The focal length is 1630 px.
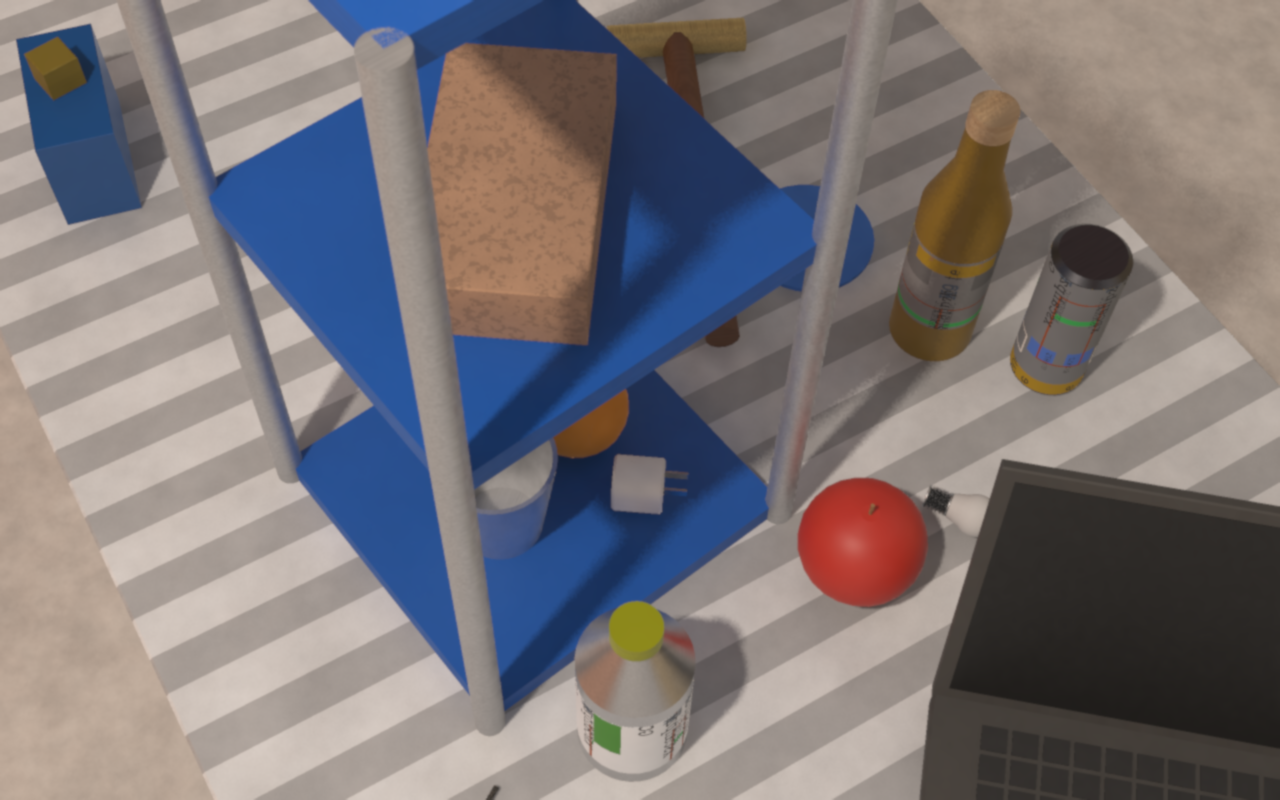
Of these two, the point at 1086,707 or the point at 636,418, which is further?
the point at 636,418

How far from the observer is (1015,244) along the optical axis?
48.10 inches

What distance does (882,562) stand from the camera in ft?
3.29

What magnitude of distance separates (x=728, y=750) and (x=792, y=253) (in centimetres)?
33.9

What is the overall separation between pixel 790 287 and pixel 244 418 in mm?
400

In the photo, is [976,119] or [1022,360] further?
[1022,360]

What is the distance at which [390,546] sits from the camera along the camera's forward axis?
41.68 inches

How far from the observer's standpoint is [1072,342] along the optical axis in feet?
3.58

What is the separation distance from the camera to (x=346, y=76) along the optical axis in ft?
4.26

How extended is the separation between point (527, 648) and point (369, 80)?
56.5cm

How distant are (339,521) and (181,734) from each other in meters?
1.03

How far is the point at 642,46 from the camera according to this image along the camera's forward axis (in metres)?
1.30

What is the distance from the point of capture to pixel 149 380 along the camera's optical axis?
1143 millimetres

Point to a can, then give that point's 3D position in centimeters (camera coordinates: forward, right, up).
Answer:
(1070,308), at (106.2, 28.0, 5.9)

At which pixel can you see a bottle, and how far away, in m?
(633, 691), 0.899 m

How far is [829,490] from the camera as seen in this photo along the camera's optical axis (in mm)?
1034

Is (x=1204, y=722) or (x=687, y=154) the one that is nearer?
(x=687, y=154)

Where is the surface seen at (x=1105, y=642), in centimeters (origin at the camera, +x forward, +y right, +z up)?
(95.7, 27.3, -14.2)

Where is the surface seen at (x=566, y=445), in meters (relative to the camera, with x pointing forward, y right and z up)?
(1.059, -0.048, -0.029)
